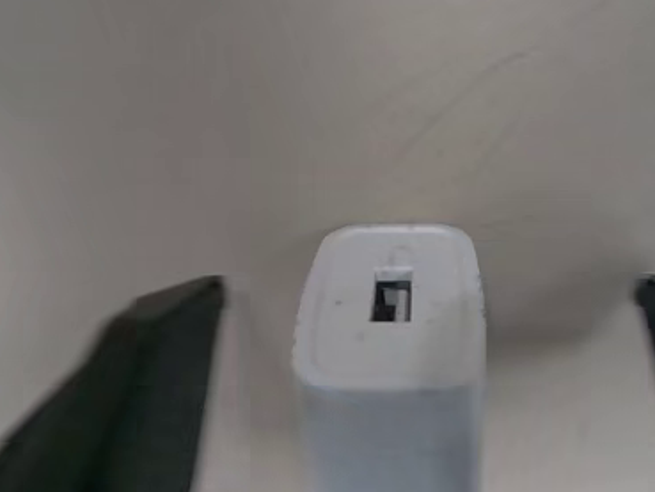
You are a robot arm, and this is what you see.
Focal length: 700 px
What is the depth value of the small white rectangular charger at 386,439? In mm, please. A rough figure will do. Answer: 80
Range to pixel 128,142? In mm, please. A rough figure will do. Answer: 100
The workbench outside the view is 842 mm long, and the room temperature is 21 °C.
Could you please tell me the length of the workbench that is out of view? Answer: The workbench is 842 mm long.
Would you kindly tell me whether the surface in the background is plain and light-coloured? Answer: Yes, the background surface is plain and light-coloured.
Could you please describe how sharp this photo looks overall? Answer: Somewhat blurry and soft
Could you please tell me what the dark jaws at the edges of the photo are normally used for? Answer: They are normally used for gripping and holding objects.
